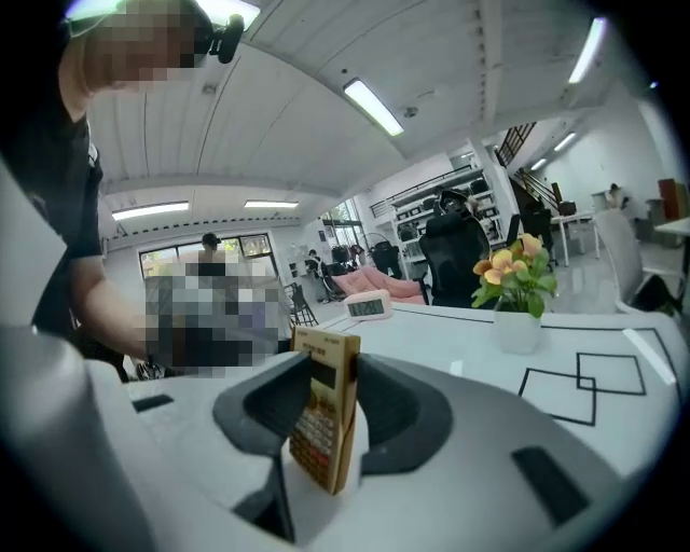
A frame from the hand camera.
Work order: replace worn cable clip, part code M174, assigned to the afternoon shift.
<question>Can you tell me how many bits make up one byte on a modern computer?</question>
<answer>Eight bits.</answer>
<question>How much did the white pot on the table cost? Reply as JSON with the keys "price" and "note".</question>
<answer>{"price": null, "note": "The cost of the pot can't be told from the photo."}</answer>
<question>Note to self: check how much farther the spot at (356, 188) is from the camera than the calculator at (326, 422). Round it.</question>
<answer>~356 centimeters</answer>
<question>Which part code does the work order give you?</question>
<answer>M174</answer>
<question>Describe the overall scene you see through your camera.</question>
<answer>I'm in a bright, open indoor workspace with a white ceiling and strip lights, and my gripper is holding a gold-coloured calculator above a white table. A small clock and a potted plant with orange and yellow flowers stand on the table. Behind them are office chairs, shelves, pink seating and a few people, including one close by on the left.</answer>
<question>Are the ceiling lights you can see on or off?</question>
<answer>They are on.</answer>
